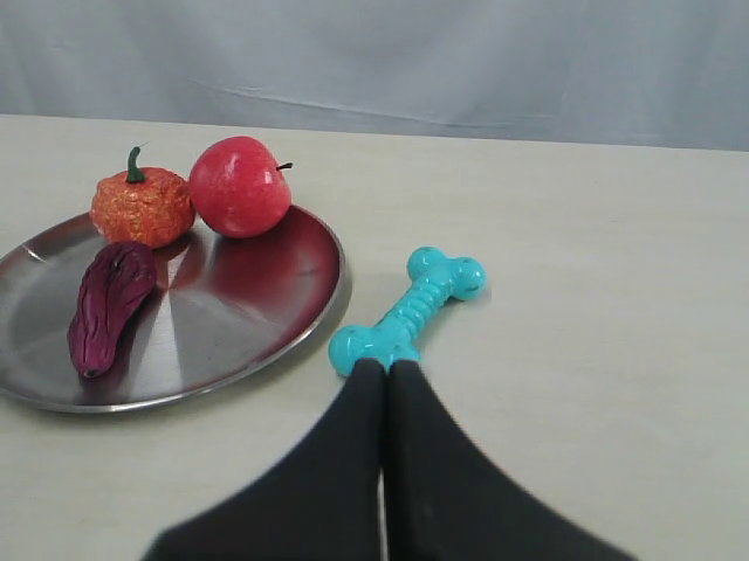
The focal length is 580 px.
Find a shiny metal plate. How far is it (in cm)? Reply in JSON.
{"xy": [235, 317], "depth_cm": 40.7}
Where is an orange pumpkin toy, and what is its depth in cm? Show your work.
Location: (142, 207)
Opposite edges: (109, 241), (175, 174)
Apparent span = sqrt((175 - 109)^2 + (241 - 174)^2) = 94 px
True span ≈ 7.4 cm
Depth = focal length * true span / apparent span = 580 * 7.4 / 94 = 45.7 cm
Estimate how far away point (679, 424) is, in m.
0.330
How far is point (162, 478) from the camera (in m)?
0.306
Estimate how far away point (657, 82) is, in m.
0.844
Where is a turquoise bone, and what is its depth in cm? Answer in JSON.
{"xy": [410, 309], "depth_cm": 37.6}
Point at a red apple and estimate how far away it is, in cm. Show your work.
Location: (240, 186)
Opposite edges: (199, 159), (282, 218)
Apparent span = sqrt((282 - 199)^2 + (218 - 159)^2) = 102 px
True span ≈ 8.0 cm
Depth = focal length * true span / apparent span = 580 * 8.0 / 102 = 45.5 cm
